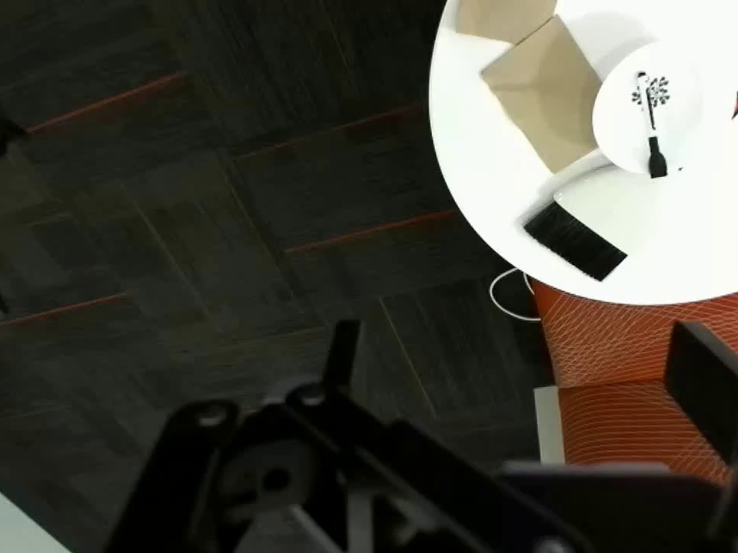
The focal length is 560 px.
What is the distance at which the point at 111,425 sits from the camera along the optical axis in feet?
7.922

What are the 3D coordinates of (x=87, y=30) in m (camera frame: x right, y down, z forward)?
(-0.697, -0.613, 1.460)

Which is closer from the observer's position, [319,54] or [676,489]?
[676,489]

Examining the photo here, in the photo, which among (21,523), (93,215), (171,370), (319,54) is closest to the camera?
(319,54)

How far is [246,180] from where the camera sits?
63.89 inches

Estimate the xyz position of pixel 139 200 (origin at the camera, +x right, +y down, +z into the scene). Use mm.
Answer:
(-678, -225, 1730)

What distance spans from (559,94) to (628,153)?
10.7cm

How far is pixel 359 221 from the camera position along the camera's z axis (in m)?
1.635

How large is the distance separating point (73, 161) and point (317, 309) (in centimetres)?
82.6

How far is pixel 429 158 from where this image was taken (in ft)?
4.875

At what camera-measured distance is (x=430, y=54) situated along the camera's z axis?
1.338m

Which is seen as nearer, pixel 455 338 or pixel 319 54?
pixel 319 54

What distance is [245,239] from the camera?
1744mm

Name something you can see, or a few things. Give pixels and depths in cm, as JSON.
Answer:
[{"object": "wide brush", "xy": [576, 237], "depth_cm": 73.1}, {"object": "white bowl", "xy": [613, 114], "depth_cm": 62.1}]

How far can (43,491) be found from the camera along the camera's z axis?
9.154ft

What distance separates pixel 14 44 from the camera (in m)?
1.513

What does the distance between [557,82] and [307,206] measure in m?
1.066

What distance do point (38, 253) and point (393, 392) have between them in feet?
4.141
